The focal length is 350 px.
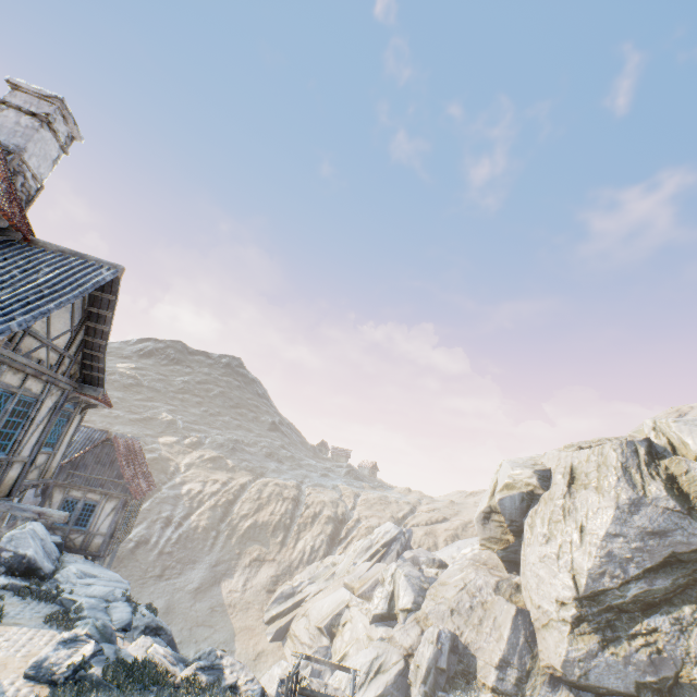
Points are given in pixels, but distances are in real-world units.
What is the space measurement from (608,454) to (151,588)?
42.2 m

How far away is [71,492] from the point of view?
60.9 ft

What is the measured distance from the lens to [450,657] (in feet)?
76.9

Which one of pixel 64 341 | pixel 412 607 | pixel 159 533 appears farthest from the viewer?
pixel 159 533

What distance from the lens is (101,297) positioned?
9.24 meters

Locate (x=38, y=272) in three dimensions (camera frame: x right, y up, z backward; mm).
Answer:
(-6949, 1698, -7816)

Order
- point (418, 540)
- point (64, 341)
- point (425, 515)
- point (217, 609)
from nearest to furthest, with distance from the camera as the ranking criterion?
point (64, 341) < point (217, 609) < point (418, 540) < point (425, 515)

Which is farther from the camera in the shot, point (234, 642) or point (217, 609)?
point (217, 609)

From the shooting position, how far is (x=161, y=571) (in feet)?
121

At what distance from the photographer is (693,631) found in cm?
1745

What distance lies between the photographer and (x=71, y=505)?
18.4 m

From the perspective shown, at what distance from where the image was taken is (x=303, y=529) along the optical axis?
4975 cm

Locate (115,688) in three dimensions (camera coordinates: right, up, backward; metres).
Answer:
(-5.91, -8.64, -8.85)

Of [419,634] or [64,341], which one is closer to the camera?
[64,341]

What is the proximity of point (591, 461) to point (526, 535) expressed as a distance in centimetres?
762

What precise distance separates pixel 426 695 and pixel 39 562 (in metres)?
23.4

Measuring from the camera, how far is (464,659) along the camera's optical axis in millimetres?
23531

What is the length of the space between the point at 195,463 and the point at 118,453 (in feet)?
156

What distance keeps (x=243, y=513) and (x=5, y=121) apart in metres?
51.0

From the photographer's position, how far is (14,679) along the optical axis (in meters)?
8.68

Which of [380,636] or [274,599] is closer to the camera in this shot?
[380,636]

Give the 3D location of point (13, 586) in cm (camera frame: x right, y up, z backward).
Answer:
(-1238, -880, -1288)

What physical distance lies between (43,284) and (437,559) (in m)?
38.0
